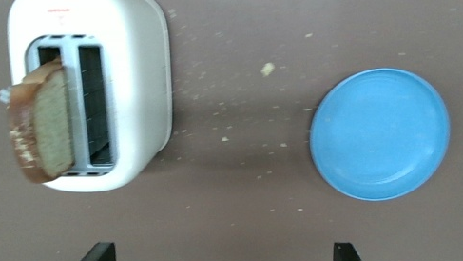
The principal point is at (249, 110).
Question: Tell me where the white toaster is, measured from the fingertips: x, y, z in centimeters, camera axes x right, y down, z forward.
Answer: (-13.2, -14.0, 20.3)

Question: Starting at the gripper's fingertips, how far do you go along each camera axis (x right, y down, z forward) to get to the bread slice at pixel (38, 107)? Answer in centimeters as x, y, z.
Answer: (-17.9, -6.6, 16.4)

